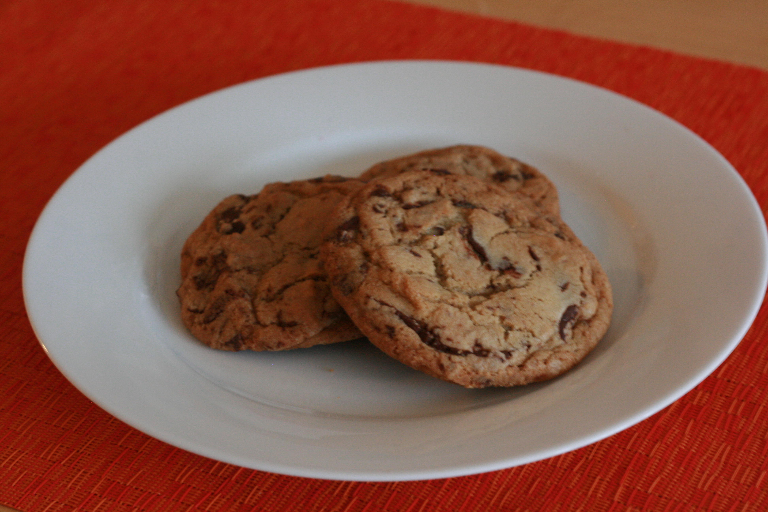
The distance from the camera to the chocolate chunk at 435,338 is 316 millimetres.
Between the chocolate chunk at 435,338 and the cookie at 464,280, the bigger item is the cookie.
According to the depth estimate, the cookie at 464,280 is 330 millimetres from the camera.
